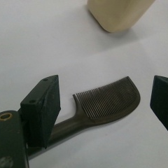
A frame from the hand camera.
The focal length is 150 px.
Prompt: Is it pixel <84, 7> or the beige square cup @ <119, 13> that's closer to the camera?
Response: The beige square cup @ <119, 13>.

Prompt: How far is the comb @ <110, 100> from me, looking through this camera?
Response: ~21.3 centimeters.

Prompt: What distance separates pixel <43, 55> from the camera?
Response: ~21.4 centimeters.

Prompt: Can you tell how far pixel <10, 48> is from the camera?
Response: ~20.1 centimeters.

